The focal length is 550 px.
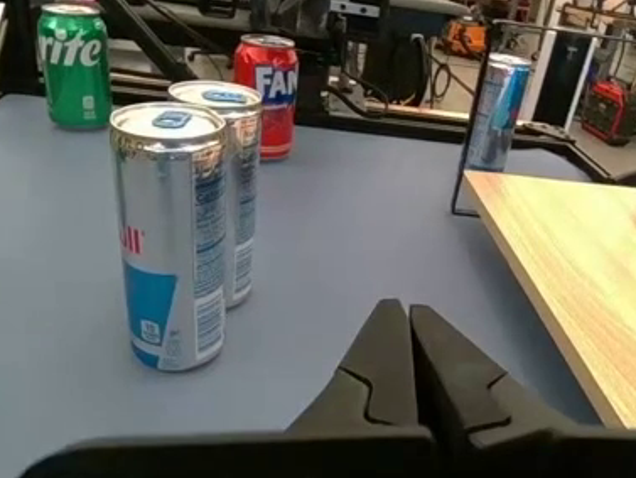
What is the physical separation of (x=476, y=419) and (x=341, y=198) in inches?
18.98

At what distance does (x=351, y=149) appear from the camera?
0.673 m

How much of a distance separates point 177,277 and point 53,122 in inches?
17.78

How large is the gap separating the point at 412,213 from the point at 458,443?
469mm

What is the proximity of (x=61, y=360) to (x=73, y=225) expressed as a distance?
0.521 ft

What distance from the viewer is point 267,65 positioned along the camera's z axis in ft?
1.799

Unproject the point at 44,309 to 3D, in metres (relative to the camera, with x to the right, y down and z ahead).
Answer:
(-0.166, 0.043, 0.342)

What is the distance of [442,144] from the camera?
2.401 ft

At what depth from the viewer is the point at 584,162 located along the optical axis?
27.48 inches

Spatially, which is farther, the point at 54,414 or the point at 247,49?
the point at 247,49

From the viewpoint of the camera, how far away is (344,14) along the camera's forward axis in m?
0.539

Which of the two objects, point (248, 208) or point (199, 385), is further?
point (248, 208)

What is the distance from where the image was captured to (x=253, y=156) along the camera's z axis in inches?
12.88

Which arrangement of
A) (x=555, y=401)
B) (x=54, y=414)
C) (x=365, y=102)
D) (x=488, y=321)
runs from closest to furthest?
(x=54, y=414)
(x=555, y=401)
(x=488, y=321)
(x=365, y=102)

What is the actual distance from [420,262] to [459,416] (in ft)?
1.268

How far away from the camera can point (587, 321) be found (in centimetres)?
31.2

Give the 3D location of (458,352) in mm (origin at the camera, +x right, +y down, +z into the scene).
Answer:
(21, 17, 79)

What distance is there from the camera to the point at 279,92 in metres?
0.564

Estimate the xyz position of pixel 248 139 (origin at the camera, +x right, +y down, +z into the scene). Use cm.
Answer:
(-3.9, -5.7, 31.3)

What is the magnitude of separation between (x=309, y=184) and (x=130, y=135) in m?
0.318

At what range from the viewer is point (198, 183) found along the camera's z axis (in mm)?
260

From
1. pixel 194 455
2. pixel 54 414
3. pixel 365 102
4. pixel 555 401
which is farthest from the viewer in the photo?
pixel 365 102

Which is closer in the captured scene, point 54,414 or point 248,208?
point 54,414
